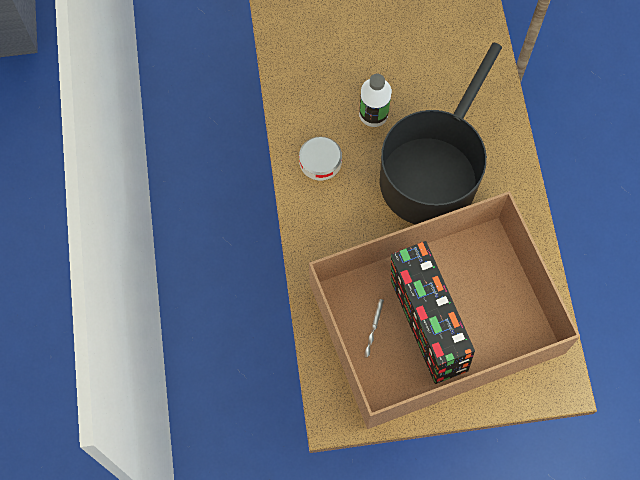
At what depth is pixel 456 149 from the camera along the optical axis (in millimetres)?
2120

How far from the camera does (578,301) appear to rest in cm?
267.2

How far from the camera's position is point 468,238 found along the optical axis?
6.734 ft

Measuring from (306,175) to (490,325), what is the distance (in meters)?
0.467

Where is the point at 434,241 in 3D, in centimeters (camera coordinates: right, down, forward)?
(22.3, 0.3, 205.0)

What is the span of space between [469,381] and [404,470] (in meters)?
0.728

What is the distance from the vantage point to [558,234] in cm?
273.7

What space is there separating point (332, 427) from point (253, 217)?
94.3 cm

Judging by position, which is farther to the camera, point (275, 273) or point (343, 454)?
point (275, 273)

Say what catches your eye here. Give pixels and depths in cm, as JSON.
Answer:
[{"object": "pot", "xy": [435, 157], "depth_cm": 211.4}, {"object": "box", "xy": [431, 312], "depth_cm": 183.1}]

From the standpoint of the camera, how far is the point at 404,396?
1.941m

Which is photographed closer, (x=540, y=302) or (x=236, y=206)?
(x=540, y=302)

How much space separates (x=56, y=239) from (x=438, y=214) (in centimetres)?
116.5

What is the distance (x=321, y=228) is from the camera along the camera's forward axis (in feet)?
6.768

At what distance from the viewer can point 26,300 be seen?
2671 mm

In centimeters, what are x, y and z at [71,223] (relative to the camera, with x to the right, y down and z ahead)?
(-39.6, -2.6, 167.8)

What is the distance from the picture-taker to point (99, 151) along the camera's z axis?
1.983m

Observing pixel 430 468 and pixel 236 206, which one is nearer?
pixel 430 468
